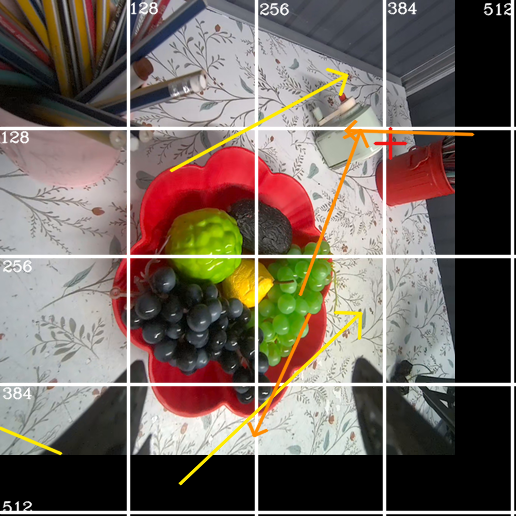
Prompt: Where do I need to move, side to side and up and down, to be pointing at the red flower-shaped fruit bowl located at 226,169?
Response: left: 0.02 metres; up: 0.01 metres

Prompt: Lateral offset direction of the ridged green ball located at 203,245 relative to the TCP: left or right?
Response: left

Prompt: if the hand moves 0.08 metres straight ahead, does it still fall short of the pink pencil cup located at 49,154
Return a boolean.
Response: true

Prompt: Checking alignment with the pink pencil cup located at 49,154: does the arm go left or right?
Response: left

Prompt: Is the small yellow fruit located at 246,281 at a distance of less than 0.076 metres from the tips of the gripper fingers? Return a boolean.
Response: false

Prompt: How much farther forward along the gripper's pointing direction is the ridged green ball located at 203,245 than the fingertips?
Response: 0.13 metres

